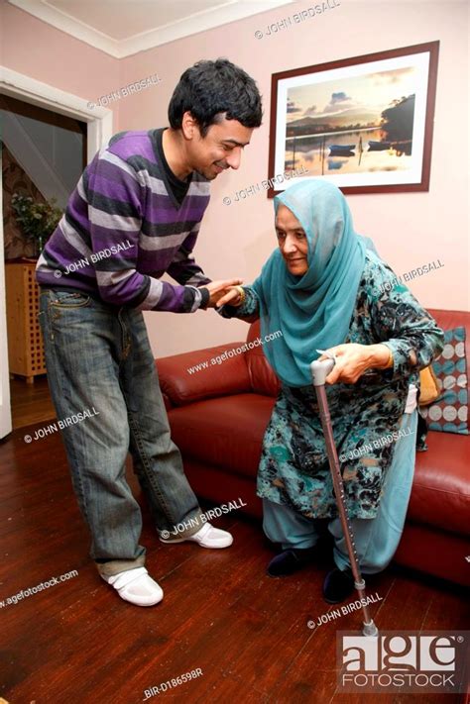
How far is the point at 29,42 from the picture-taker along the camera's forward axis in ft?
8.75

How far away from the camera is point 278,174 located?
2607 mm

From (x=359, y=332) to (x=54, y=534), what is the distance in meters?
1.38

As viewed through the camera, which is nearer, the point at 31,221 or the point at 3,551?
the point at 3,551

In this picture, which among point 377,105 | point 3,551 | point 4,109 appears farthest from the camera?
point 4,109

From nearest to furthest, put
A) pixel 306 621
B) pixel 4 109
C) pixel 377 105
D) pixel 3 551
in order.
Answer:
pixel 306 621
pixel 3 551
pixel 377 105
pixel 4 109

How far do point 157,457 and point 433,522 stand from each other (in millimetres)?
907

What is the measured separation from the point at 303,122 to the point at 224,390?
1460 mm

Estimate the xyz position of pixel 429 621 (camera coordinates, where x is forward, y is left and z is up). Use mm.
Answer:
(1382, -566, -783)

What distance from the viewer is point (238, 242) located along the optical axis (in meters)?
2.80

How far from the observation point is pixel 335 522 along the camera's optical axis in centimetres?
150

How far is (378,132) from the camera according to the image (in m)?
2.26

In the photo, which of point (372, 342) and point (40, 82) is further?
point (40, 82)

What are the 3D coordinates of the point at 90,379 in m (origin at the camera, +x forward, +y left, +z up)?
(1.38, 0.42, -0.08)

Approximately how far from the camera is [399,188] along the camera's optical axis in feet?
7.36

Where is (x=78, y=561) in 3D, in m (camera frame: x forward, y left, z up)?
(1.66, 0.54, -0.73)

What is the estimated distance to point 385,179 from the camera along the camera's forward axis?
89.4 inches

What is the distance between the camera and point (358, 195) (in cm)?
237

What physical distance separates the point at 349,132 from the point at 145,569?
6.98ft

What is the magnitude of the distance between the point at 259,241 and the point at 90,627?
2.05 meters

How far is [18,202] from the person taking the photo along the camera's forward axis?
15.1ft

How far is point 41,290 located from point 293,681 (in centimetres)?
125

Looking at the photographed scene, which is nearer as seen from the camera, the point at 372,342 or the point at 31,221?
the point at 372,342
